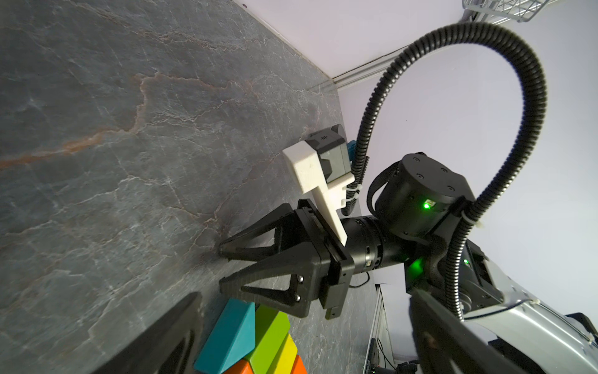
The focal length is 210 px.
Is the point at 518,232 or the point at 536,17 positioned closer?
the point at 536,17

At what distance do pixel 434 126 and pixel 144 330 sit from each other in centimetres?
76.2

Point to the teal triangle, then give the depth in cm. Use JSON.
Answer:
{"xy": [229, 333], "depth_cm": 17.4}

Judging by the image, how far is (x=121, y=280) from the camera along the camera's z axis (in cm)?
13.7

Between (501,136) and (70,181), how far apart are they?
0.85 meters

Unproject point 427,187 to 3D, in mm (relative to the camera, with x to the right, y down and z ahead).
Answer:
(95, 2, 158)

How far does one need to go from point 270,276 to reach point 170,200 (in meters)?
0.10

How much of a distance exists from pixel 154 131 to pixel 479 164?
2.556 ft

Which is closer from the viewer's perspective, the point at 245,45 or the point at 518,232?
the point at 245,45

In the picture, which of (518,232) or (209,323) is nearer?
(209,323)

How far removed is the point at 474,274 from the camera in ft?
0.62

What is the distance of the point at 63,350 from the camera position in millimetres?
112

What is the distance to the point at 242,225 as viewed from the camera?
0.23 metres

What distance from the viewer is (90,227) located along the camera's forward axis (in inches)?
5.03

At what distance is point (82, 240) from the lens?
0.407ft

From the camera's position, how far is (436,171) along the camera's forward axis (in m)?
0.17

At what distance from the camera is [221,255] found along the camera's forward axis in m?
0.21

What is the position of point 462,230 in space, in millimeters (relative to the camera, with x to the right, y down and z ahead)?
(123, 33, 161)
